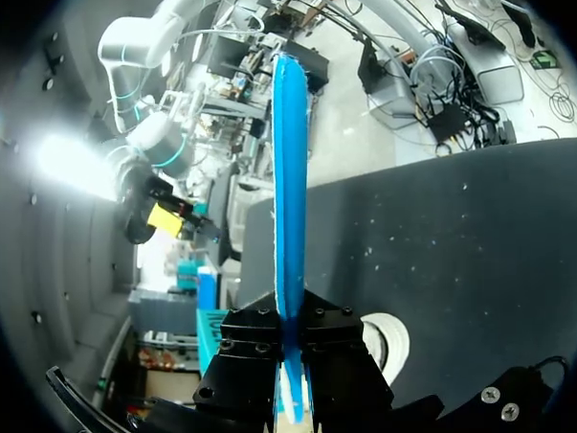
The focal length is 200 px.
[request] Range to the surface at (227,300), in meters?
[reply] Approximately 1.318 m.
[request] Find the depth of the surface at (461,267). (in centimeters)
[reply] Estimated at 12.9 cm.
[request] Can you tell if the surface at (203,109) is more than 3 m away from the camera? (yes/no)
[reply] no
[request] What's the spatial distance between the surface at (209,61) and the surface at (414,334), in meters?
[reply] My estimate is 2.542 m.
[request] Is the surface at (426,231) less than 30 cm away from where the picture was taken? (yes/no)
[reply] yes
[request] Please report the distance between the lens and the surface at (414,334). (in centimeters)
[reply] Around 15.3 cm.
